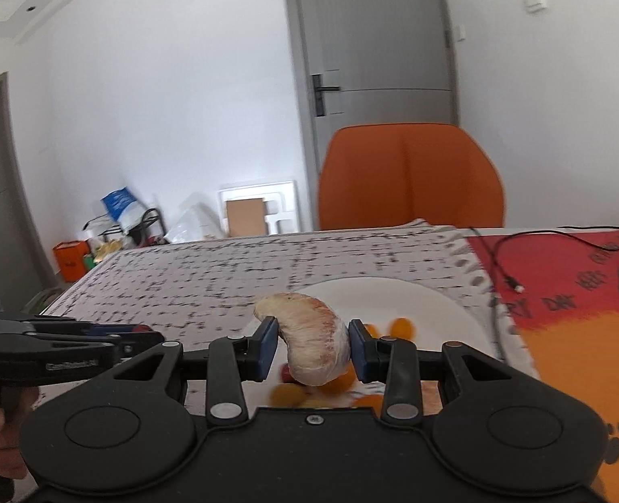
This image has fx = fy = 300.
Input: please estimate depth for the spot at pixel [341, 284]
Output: 29.7 centimetres
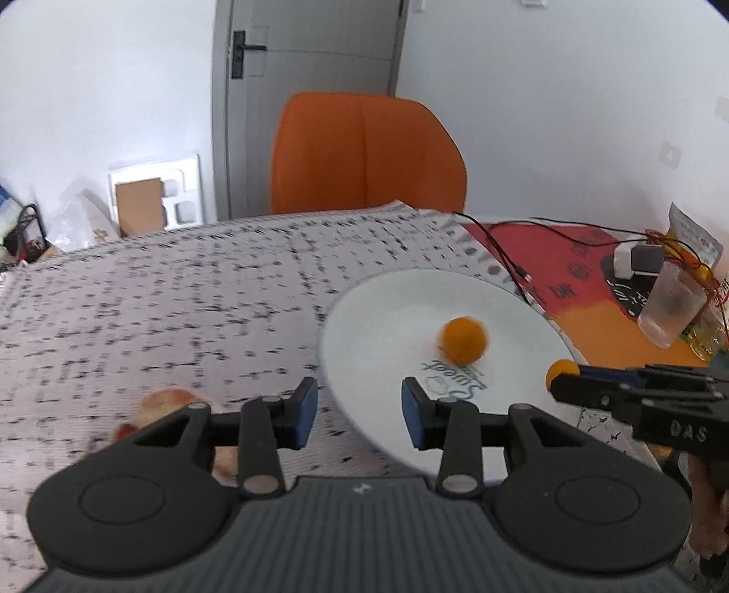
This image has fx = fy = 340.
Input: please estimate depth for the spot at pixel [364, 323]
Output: 27.2 centimetres
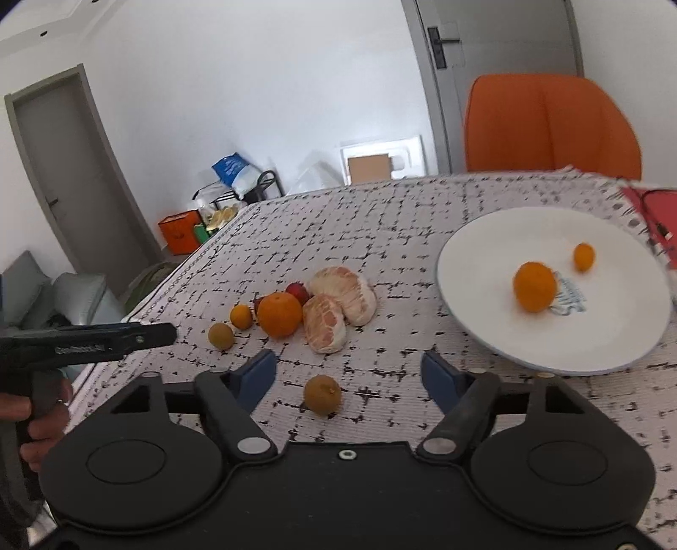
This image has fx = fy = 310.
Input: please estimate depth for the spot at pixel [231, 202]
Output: 196.8 centimetres
